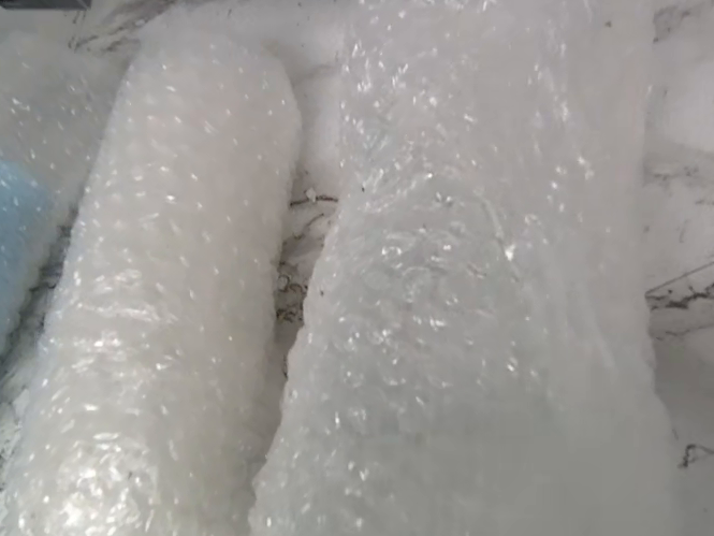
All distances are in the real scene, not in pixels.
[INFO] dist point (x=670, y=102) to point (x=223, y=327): 171 millimeters
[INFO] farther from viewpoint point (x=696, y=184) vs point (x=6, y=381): point (x=6, y=381)
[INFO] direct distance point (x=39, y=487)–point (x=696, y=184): 216 millimeters
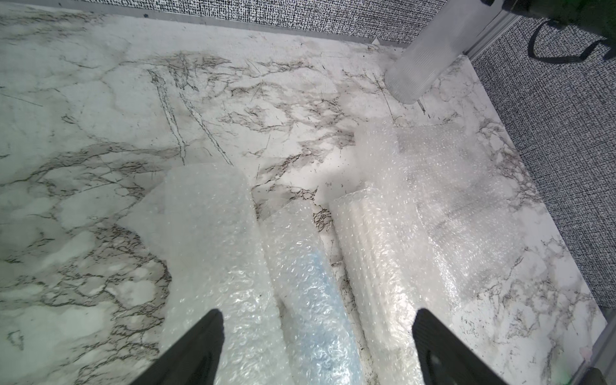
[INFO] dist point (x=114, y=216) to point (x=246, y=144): 159 millimeters
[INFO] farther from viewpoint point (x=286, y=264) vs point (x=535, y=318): point (x=535, y=318)
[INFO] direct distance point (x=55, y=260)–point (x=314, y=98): 356 millimeters
